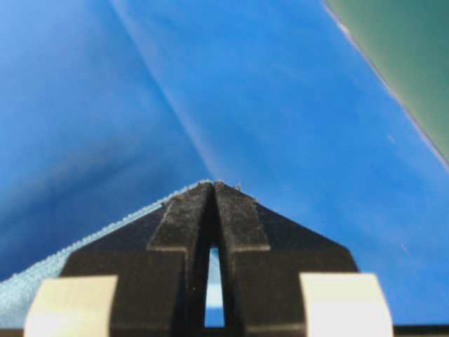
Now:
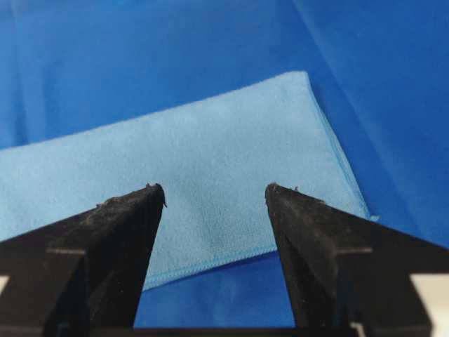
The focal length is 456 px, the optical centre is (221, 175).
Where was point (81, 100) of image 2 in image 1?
out of view
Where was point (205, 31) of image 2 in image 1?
out of view
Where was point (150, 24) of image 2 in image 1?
out of view
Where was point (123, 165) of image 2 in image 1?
out of view
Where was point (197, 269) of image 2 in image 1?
out of view
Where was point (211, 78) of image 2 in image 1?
out of view
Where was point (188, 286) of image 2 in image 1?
out of view
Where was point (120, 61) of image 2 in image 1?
out of view
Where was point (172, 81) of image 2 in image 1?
out of view
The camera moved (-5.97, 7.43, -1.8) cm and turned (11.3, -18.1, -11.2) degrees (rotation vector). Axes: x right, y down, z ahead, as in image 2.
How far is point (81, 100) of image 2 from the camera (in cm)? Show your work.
Same point in image 1: out of view, so can't triangulate
Depth ~ 40.0 cm
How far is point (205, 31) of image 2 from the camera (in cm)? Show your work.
Same point in image 1: out of view, so can't triangulate
Depth ~ 43.4 cm
